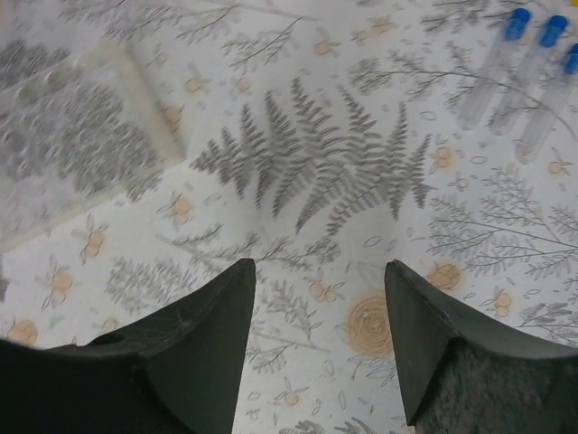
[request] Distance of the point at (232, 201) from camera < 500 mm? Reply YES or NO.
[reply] YES.
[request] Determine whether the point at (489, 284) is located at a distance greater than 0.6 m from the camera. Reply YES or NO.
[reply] NO.
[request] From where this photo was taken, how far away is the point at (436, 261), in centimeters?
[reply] 25.8
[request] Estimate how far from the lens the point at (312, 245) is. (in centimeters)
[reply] 26.2
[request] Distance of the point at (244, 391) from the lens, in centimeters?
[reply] 26.8
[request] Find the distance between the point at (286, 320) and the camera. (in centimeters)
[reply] 26.5
